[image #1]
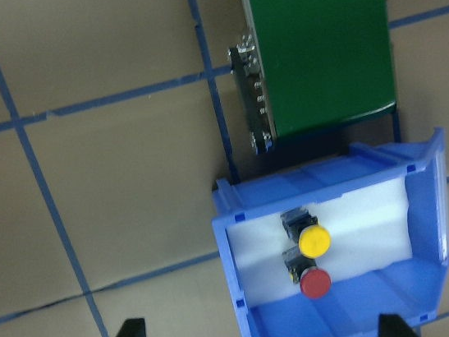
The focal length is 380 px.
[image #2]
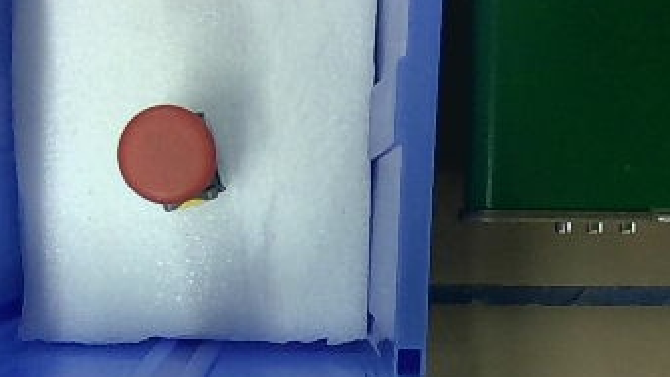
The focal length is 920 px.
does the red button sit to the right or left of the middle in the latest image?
Left.

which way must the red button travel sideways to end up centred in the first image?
Left.

